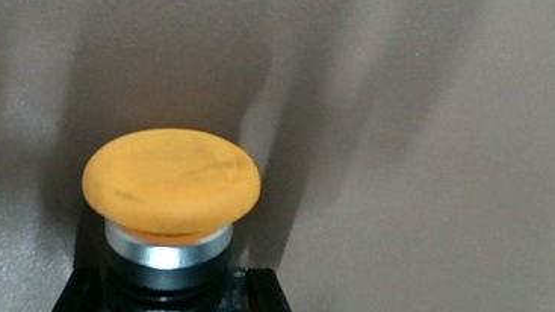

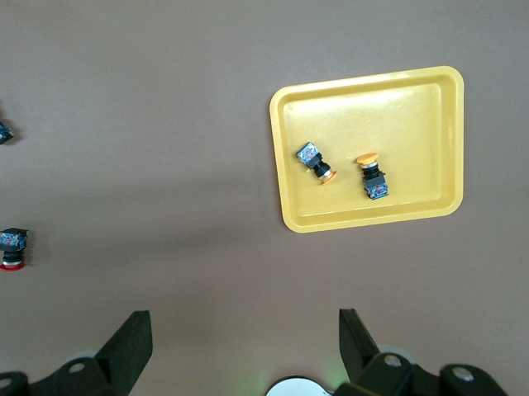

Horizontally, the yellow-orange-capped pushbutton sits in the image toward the right.
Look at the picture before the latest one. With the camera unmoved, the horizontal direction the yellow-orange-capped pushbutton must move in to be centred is right.
